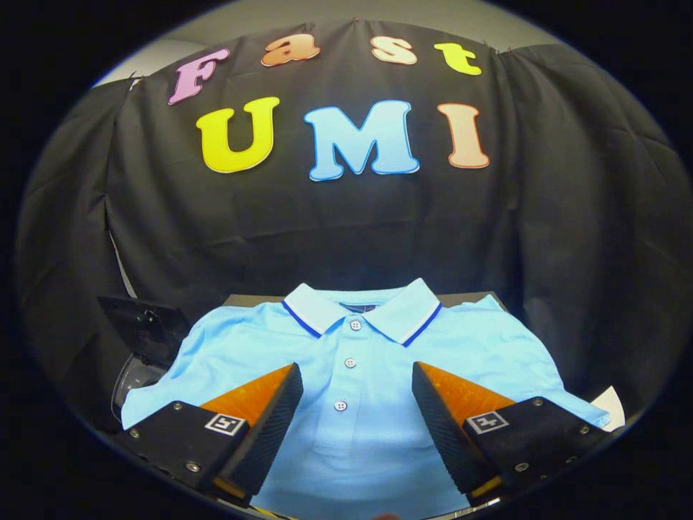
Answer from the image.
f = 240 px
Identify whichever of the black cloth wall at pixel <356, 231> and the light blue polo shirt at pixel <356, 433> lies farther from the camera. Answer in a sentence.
Comparing the black cloth wall at pixel <356, 231> with the light blue polo shirt at pixel <356, 433>, the object at greater depth is the black cloth wall.
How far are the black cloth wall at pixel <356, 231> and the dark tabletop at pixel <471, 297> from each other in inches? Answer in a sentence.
The 3D distance between the black cloth wall at pixel <356, 231> and the dark tabletop at pixel <471, 297> comes to 23 in.
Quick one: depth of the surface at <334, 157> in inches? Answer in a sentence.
Relative to the camera, the surface at <334, 157> sits at a depth of 29 in.
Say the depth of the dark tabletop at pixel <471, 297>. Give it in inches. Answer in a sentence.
The dark tabletop at pixel <471, 297> appears at a camera distance of 11 in.
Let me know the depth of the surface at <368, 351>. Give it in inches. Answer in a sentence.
From where the picture was taken, the surface at <368, 351> is about 8 in away.
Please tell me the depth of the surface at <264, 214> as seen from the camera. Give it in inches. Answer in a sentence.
In this image, the depth of the surface at <264, 214> is roughly 31 in.
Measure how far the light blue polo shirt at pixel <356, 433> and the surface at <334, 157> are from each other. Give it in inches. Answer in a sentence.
Measured point to point, the light blue polo shirt at pixel <356, 433> and the surface at <334, 157> are 32 in apart.
